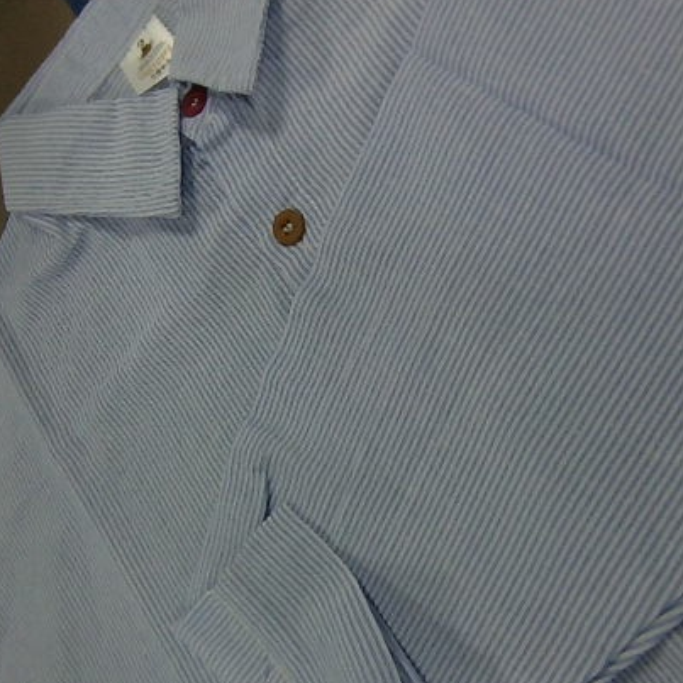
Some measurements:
In this picture, how far from the camera is the label, in mm? Tell me briefly.
Answer: The depth is 321 millimeters.
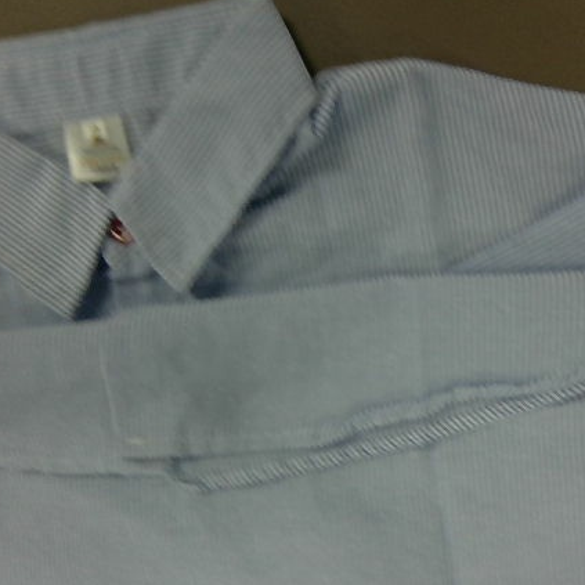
In this picture, how far from the camera is the label, in mm? Tell me briefly.
Answer: The depth is 270 millimeters.
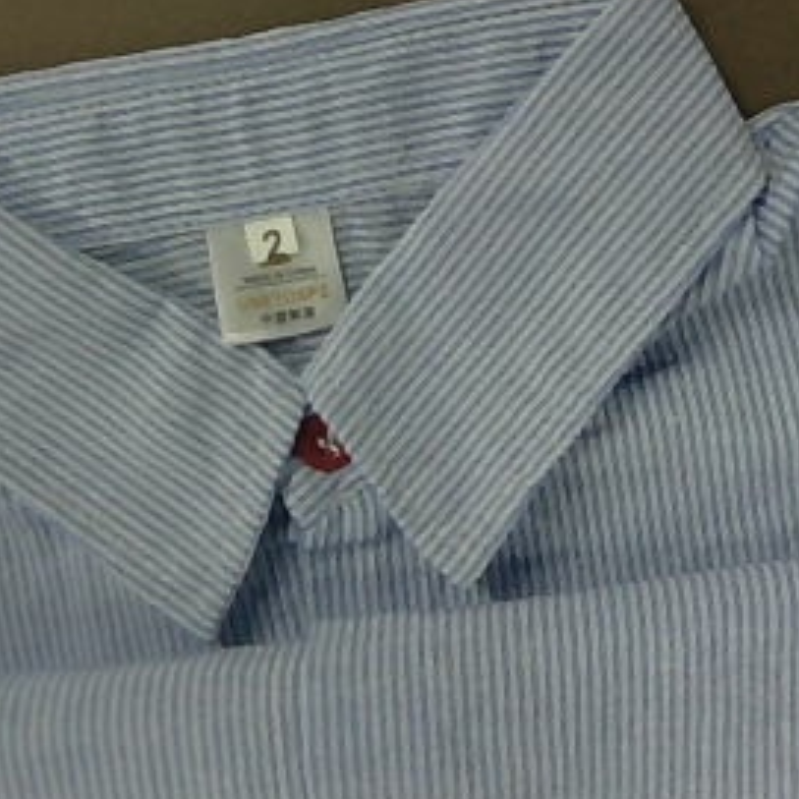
In this picture, how far from the camera is the label located at (275,263), in mm? Tell me briefly.
Answer: The depth is 271 millimeters.
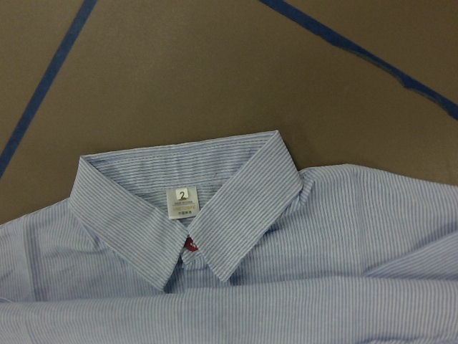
In this picture, how far from the camera is the label located at (182,198), in mm? Tell me briefly.
Answer: The depth is 271 millimeters.
